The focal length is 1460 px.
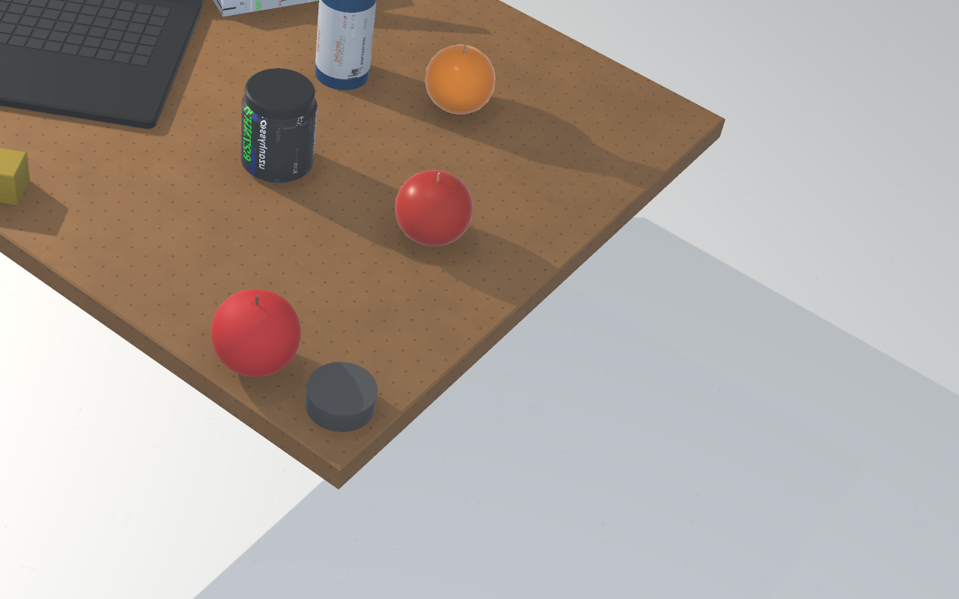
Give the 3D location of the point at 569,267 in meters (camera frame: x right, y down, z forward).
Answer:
(0.092, -0.032, 1.484)

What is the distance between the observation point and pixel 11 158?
141.6 centimetres

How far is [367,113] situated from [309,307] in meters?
0.304

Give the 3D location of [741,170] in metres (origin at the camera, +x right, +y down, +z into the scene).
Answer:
(0.497, -0.245, 2.774)

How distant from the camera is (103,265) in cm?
138.4

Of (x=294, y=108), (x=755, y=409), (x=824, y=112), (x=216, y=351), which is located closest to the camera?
(x=216, y=351)

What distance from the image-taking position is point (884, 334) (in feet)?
8.227

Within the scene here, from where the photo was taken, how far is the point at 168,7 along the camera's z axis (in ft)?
5.464

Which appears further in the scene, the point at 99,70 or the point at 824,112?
the point at 824,112

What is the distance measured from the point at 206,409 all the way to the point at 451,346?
3.036ft

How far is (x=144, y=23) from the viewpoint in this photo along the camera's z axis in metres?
1.637

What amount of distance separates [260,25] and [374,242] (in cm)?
37.7

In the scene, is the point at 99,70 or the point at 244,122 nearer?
the point at 244,122

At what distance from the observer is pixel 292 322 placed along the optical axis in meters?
1.283

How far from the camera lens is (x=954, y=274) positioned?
2.642 meters

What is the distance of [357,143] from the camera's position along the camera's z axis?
61.33 inches

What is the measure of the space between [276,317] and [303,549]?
84.8 cm

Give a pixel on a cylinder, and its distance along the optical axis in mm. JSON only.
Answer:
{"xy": [341, 397], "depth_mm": 1278}
